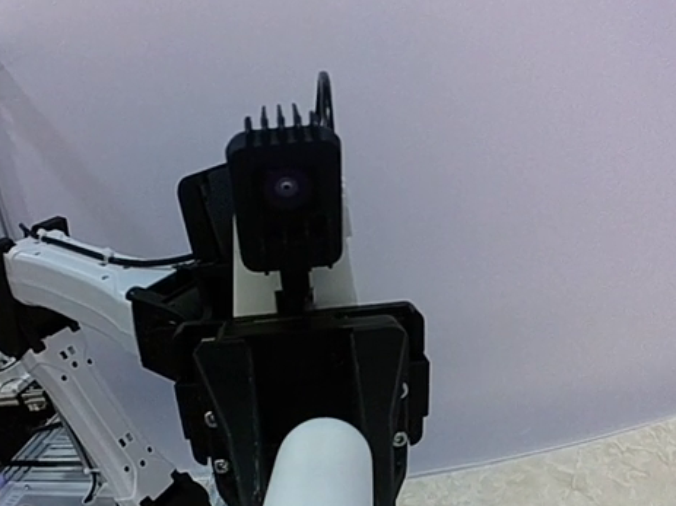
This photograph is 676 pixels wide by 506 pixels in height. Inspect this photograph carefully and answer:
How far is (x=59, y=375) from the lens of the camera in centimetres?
41.4

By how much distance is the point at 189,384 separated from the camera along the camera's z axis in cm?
19.1

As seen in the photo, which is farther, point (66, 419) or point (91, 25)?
point (91, 25)

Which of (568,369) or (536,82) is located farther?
(568,369)

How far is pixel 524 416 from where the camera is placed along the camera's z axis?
633 mm

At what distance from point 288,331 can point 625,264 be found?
21.95 inches

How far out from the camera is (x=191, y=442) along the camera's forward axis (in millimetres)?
198

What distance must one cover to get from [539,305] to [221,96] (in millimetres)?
466

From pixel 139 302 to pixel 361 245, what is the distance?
333mm

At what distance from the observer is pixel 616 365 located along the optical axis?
60.8cm

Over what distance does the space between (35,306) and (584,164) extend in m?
0.622

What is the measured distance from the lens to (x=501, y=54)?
1.713 ft

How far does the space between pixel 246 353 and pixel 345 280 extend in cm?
5.4

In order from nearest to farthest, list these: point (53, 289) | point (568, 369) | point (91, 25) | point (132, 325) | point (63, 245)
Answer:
point (132, 325), point (53, 289), point (63, 245), point (91, 25), point (568, 369)

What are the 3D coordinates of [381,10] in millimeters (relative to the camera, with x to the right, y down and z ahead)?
(52, -274, 519)

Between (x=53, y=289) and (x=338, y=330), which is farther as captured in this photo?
(x=53, y=289)

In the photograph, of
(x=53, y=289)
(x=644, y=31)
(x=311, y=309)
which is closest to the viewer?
(x=311, y=309)

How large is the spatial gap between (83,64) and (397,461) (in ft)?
2.025

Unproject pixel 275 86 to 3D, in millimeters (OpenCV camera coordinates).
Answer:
(-70, -193, 552)

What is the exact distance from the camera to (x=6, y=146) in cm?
59.1

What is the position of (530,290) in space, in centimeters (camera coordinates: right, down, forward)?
(24.1, 4.5, 59.2)

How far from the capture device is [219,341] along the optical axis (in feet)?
0.565

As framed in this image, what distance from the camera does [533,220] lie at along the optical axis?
571mm
